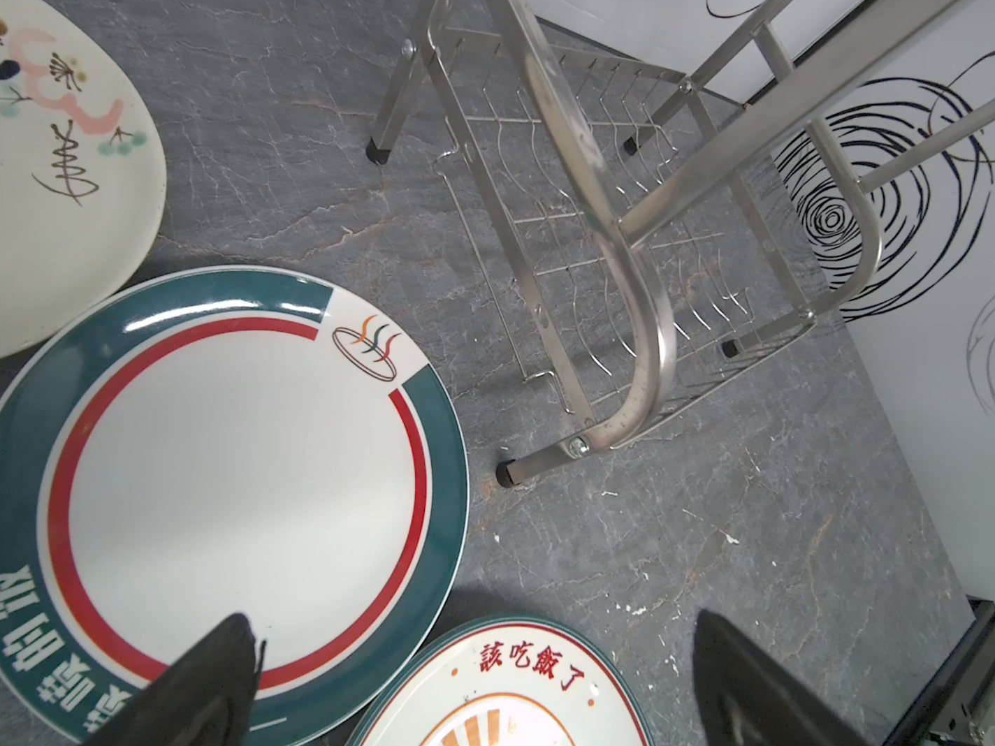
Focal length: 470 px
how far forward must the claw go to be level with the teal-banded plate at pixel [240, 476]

About 0.118 meters, forward only.

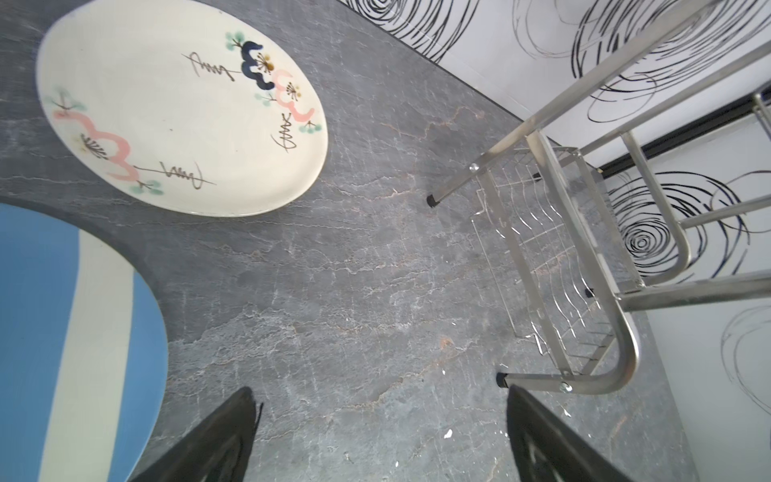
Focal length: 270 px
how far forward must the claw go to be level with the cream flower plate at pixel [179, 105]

About 0.195 meters, forward only.

